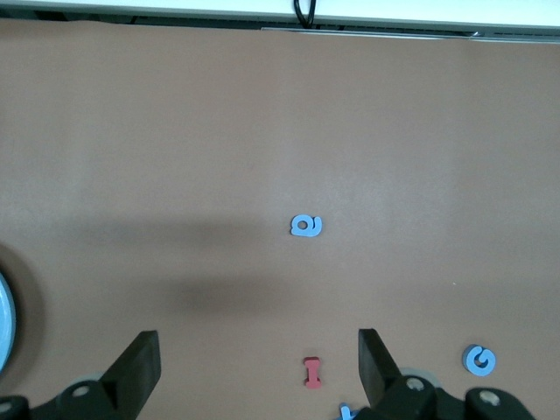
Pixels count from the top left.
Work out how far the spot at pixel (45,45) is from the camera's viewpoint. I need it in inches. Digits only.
15.1
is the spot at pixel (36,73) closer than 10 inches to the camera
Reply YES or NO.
NO
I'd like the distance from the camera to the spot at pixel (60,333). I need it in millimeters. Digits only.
375
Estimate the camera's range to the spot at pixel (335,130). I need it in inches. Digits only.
15.0
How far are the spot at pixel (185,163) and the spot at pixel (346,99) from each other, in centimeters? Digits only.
19.5
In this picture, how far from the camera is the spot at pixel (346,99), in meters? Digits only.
0.383
